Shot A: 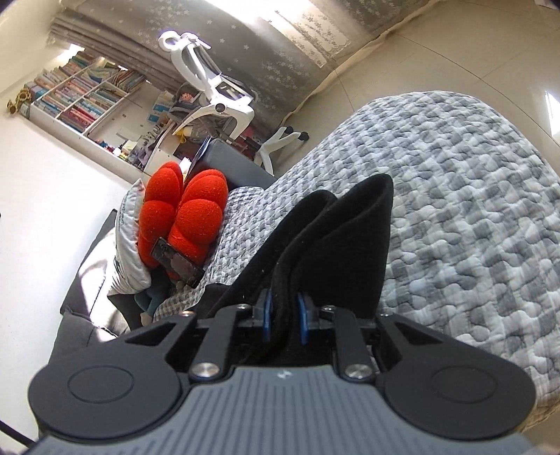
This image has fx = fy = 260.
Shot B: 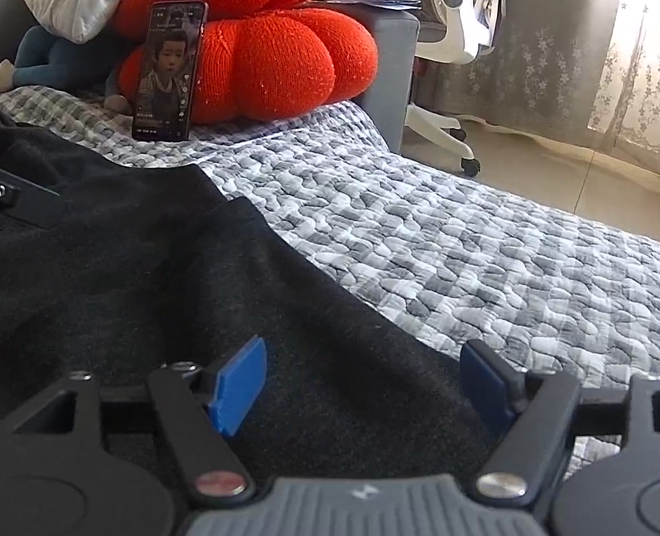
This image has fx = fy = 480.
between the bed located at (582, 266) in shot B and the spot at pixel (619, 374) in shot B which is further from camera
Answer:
The bed located at (582, 266) in shot B
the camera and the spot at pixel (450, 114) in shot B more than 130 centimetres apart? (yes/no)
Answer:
Yes
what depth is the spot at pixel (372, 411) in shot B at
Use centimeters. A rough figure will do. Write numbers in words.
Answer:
Twenty centimetres
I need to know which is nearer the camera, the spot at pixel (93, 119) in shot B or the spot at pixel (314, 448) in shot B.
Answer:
The spot at pixel (314, 448) in shot B
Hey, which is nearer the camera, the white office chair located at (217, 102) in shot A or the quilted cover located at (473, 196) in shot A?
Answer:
The quilted cover
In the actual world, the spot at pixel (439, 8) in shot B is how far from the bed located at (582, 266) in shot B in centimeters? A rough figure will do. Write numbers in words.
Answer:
One hundred eight centimetres
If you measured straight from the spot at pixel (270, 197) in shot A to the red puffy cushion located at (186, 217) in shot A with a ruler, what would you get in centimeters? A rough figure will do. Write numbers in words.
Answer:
Twenty-eight centimetres
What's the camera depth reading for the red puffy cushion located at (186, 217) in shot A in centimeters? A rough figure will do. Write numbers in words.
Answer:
Seventy centimetres
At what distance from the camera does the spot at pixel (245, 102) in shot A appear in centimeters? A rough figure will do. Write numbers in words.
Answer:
One hundred thirty-five centimetres
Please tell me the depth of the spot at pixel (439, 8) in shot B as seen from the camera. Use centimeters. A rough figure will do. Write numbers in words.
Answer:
One hundred fifteen centimetres
